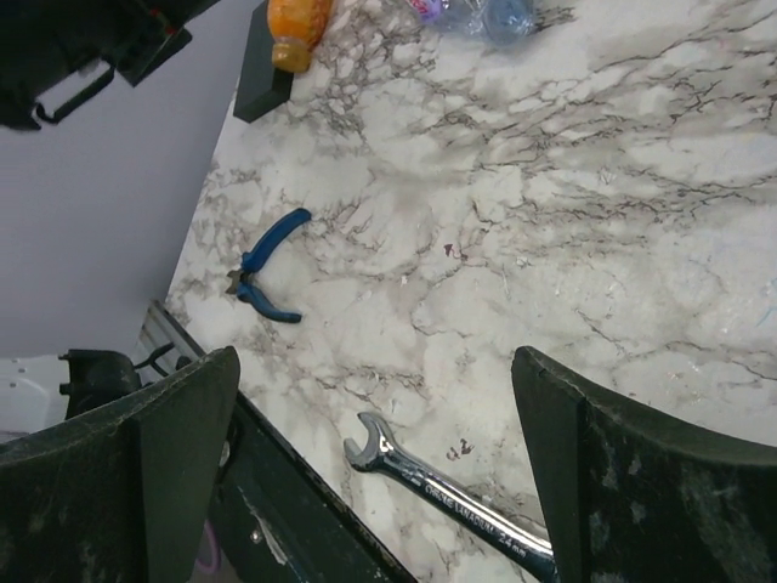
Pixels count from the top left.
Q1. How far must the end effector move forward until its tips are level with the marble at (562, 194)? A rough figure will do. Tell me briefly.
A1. About 0.15 metres.

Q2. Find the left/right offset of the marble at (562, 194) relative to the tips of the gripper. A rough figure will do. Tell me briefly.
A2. Around 0.11 metres right.

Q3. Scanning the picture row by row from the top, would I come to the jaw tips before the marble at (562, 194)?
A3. No.

